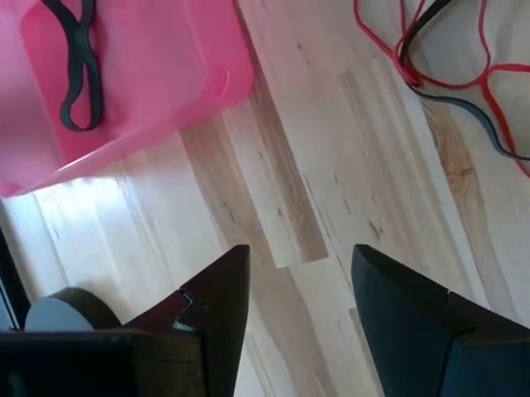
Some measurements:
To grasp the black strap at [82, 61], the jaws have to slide left.
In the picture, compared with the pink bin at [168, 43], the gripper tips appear lower.
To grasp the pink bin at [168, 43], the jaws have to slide left.
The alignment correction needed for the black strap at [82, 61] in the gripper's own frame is 18.1 cm left and 6.5 cm up.
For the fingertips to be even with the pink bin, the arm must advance 20.6 cm.
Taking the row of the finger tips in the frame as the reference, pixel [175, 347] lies below it.
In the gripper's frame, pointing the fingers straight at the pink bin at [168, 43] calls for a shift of 9.4 cm left and 7.7 cm up.
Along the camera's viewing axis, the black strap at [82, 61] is 31.2 cm out.
